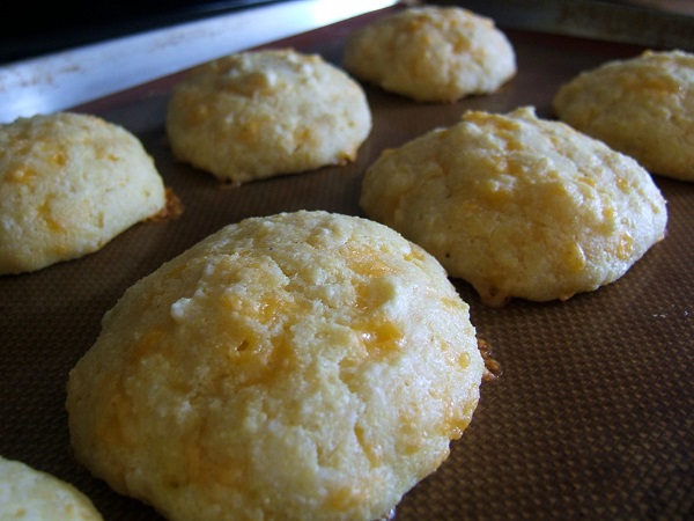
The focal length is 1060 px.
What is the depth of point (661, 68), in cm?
30.3
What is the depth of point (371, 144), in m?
0.32
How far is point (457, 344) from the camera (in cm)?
21.9
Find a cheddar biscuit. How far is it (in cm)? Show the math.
Location: (517, 204)
Edge pixels: (364, 181), (663, 229)
Size in pixels = sqrt((663 - 364)^2 + (229 - 181)^2) = 303 px
Real size ≈ 7.2 cm
Distance = focal length * real size / size in pixels = 1060 * 7.2 / 303 = 25.2 cm
